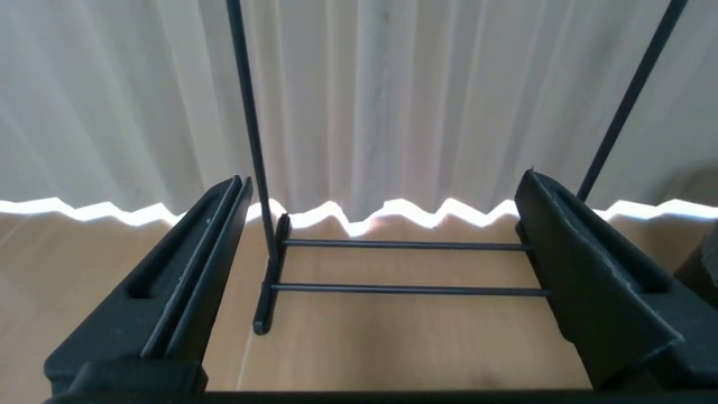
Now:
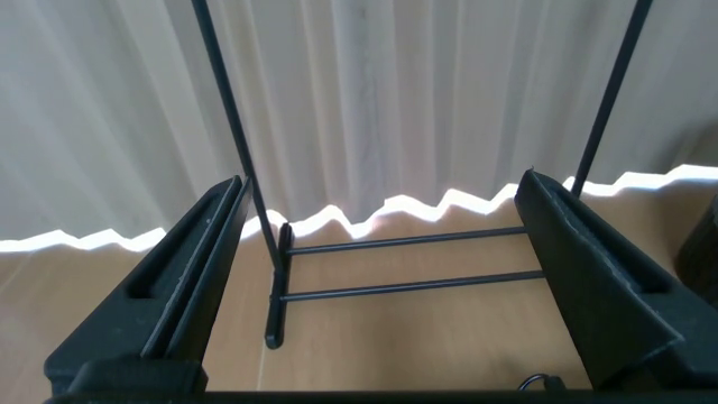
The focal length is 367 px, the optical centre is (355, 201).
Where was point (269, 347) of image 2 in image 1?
[256, 333]
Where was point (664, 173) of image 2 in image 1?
[656, 205]
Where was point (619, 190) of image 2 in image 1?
[612, 216]
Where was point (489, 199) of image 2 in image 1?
[486, 212]
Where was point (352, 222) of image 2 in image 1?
[350, 220]
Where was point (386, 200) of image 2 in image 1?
[386, 202]
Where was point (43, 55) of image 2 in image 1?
[65, 21]
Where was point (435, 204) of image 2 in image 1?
[433, 212]
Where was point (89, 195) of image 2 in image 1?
[92, 165]
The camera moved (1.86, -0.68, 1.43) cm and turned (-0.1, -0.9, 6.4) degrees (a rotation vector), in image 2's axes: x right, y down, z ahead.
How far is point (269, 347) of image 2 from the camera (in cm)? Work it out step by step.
In image 1: (256, 333)
Lens distortion: small
Corrected for the turn = (256, 333) rotated by (0.1, 0.9, -6.4) degrees = (277, 342)
Parallax in x = 277 - 269 = 8 px, too small to triangulate
Depth by eye ≈ 86.1 cm
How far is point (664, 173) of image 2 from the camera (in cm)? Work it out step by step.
In image 1: (656, 205)
Lens distortion: small
Corrected for the turn = (656, 205) rotated by (0.1, 0.9, -6.4) degrees = (664, 170)
Parallax in y = 170 - 173 = -3 px, too small to triangulate
Depth by eye ≈ 115.8 cm
